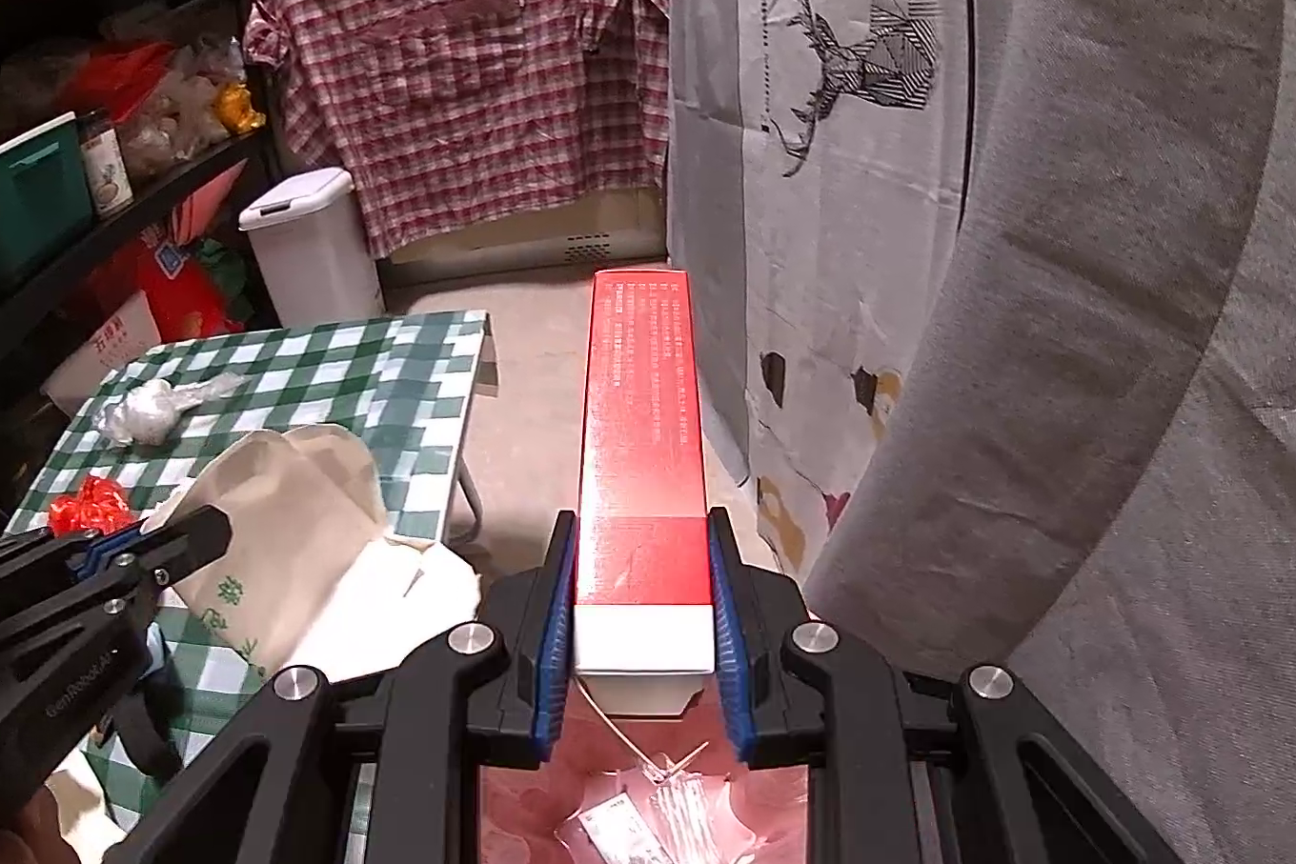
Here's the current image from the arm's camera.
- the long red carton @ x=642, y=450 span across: 1.0 inches
